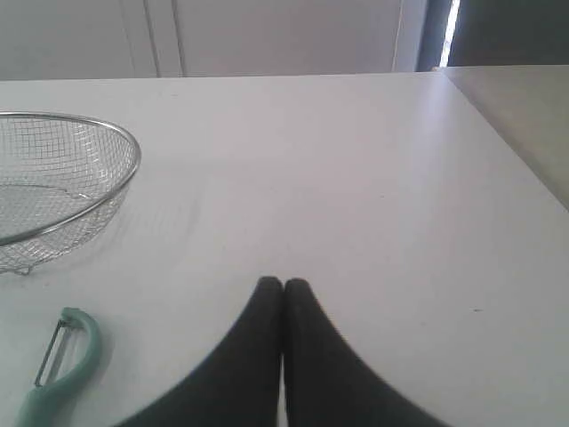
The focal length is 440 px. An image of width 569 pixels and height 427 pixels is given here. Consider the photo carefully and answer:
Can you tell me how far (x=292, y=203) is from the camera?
1.317 ft

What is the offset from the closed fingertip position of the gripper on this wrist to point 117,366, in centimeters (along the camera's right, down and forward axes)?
(-10.1, 7.4, 15.2)

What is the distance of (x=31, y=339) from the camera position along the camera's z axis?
0.293 metres

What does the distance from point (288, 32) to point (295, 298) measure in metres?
0.859

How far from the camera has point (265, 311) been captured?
94 mm

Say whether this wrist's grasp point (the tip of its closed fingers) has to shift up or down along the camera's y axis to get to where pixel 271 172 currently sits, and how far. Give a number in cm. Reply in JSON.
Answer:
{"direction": "up", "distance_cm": 5.5}

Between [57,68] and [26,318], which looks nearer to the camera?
[26,318]

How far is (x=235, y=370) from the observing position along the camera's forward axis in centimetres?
7.3

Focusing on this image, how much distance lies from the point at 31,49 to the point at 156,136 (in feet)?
1.833

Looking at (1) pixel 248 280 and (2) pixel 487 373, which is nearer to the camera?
(2) pixel 487 373

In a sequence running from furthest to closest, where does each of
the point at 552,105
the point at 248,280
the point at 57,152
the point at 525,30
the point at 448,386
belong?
the point at 525,30 → the point at 552,105 → the point at 57,152 → the point at 248,280 → the point at 448,386

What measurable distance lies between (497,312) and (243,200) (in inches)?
8.80

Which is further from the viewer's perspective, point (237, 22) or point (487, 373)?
point (237, 22)

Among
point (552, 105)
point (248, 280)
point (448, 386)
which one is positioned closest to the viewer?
point (448, 386)

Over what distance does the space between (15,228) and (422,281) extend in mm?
344

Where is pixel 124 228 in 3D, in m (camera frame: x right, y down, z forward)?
(-0.137, 0.029, 0.380)

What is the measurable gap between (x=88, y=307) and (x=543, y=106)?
1.852ft

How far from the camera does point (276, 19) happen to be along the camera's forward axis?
2.852ft

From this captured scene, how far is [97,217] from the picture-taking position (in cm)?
34.0

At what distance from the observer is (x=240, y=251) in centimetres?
35.0

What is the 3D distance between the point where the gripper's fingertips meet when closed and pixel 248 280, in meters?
0.208

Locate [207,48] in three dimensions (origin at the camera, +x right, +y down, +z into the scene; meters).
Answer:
(-0.156, -0.299, 0.903)

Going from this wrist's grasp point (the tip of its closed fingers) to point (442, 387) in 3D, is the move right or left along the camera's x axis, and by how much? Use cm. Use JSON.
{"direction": "right", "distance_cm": 9.2}

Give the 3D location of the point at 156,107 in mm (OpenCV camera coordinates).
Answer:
(-168, -116, 584)

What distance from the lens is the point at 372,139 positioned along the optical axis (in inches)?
19.45

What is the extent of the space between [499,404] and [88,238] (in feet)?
1.004

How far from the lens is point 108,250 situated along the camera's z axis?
358 millimetres
